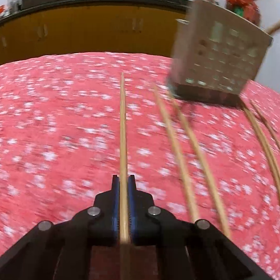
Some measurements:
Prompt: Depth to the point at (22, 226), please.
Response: 8.7 centimeters.

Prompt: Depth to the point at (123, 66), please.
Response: 26.0 centimeters.

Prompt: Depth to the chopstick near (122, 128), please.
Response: 16.1 centimeters.

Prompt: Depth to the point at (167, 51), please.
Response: 122.8 centimeters.

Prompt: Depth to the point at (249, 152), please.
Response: 17.4 centimeters.

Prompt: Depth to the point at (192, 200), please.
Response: 12.6 centimeters.

